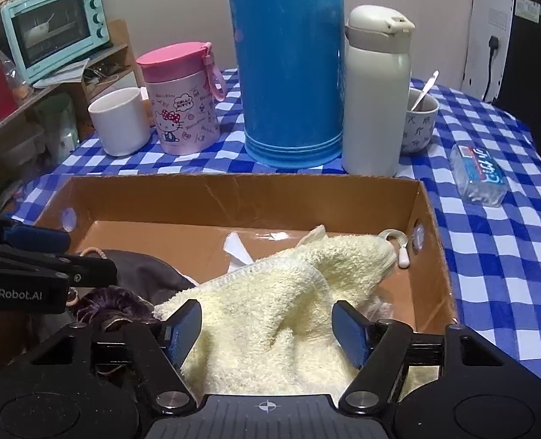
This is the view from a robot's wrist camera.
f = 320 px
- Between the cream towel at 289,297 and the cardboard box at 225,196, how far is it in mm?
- About 145 millimetres
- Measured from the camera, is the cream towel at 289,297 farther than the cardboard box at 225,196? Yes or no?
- No
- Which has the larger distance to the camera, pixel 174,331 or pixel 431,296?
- Pixel 431,296
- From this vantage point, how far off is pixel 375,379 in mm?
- About 63 millimetres
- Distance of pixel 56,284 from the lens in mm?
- About 120 millimetres
